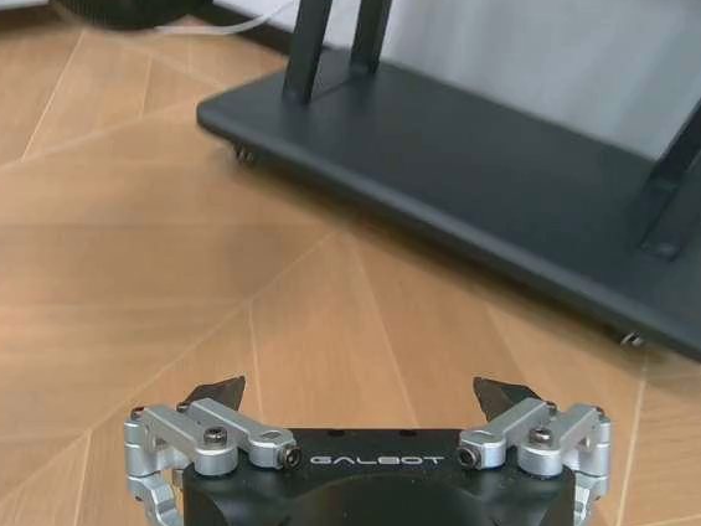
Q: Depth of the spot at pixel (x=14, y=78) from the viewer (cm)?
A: The camera is 78.7 cm from the spot at pixel (x=14, y=78).
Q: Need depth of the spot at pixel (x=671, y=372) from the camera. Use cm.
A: Estimated at 55.0 cm.
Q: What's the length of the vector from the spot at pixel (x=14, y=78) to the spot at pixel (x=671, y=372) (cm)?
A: About 103.8 cm.
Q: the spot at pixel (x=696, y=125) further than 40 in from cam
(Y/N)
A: N
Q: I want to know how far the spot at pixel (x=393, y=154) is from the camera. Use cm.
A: Looks like 63.9 cm.
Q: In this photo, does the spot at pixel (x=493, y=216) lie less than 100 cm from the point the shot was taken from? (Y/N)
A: Y
